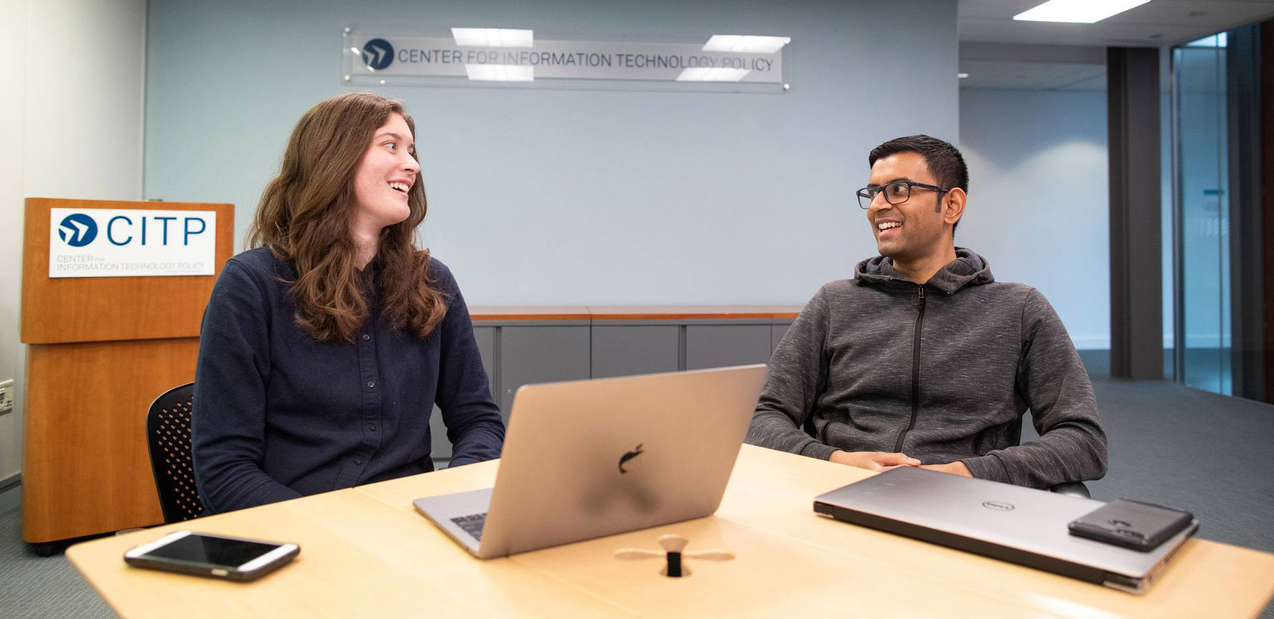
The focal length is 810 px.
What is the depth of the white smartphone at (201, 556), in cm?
96.8
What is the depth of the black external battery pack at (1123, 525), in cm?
102.4
